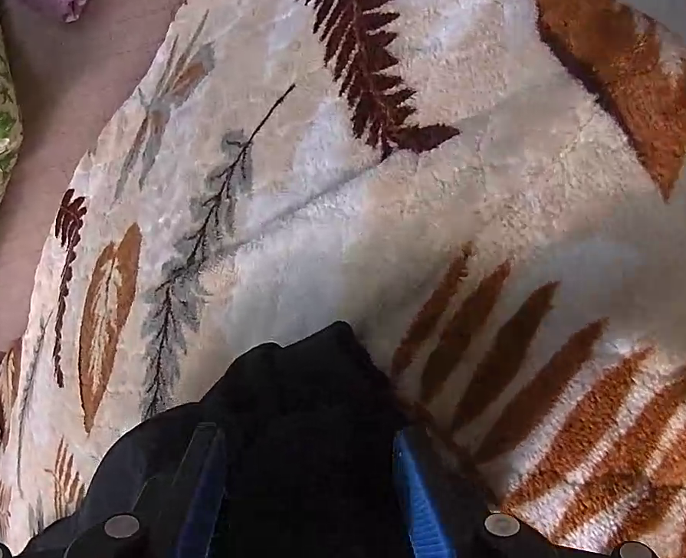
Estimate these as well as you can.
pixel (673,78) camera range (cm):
11.2
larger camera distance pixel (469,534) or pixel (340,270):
pixel (340,270)
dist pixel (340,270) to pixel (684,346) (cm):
12.6
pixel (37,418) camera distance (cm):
44.0
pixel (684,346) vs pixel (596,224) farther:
pixel (596,224)
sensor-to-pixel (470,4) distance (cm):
17.2
